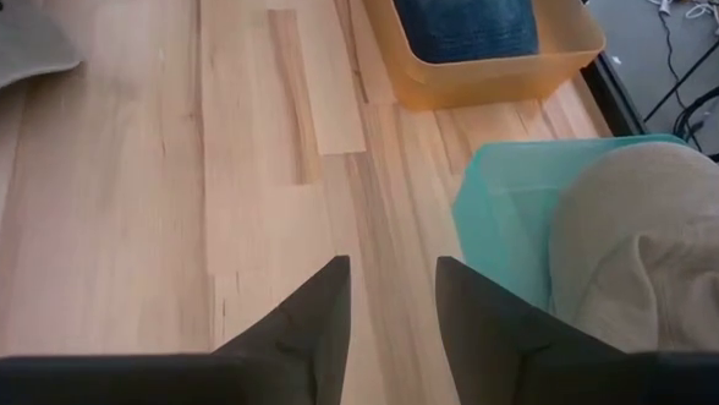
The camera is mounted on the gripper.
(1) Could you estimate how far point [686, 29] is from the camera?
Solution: 185.3 centimetres.
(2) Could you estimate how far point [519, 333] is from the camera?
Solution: 6.4 centimetres.
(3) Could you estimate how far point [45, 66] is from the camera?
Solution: 29.7 centimetres.
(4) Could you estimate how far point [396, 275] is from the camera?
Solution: 30.4 centimetres.
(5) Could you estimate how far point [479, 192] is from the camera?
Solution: 32.1 centimetres.
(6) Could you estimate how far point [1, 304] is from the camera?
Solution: 25.8 centimetres.
